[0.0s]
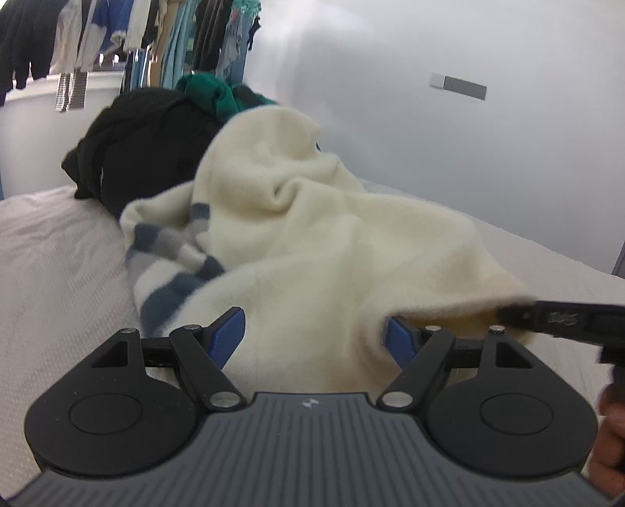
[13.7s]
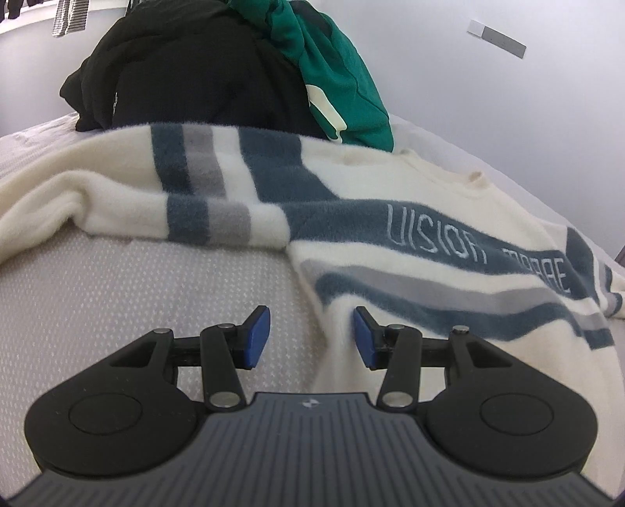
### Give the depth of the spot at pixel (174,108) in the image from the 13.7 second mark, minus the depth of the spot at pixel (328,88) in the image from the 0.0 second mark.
-1.46m.

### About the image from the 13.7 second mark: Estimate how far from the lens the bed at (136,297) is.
About 0.20m.

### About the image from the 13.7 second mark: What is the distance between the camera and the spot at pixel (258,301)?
About 0.23m.

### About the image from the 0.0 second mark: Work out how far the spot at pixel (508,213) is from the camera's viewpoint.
About 1.40m.

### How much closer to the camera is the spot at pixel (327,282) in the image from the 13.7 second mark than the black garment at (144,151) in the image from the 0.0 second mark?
0.23m.

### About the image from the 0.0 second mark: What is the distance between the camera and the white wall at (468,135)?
About 1.42m.

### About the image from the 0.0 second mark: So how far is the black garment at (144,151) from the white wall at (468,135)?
About 1.61m.

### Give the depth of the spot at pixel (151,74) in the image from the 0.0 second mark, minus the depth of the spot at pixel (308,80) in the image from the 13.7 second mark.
0.86m.

